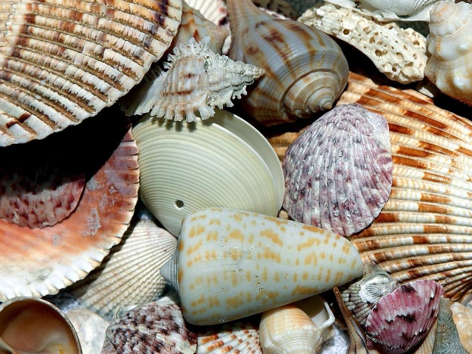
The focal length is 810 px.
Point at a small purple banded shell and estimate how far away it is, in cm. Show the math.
Location: (340, 170)
Edges: (316, 225), (365, 109)
Apparent span = sqrt((365 - 316)^2 + (225 - 109)^2) = 126 px
Actual span ≈ 3.8 cm
Distance = focal length * actual span / apparent span = 810 * 3.8 / 126 = 24.4 cm
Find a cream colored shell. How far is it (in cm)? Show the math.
Location: (205, 167)
Edges: (139, 161), (282, 173)
Apparent span = sqrt((282 - 139)^2 + (173 - 161)^2) = 144 px
Actual span ≈ 4.4 cm
Distance = focal length * actual span / apparent span = 810 * 4.4 / 144 = 24.8 cm
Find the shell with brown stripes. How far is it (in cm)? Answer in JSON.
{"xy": [282, 61], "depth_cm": 24.6}
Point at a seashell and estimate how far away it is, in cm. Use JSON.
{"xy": [443, 195], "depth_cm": 24.5}
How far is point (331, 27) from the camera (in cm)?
26.0
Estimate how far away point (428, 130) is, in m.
0.25
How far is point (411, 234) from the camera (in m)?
0.25
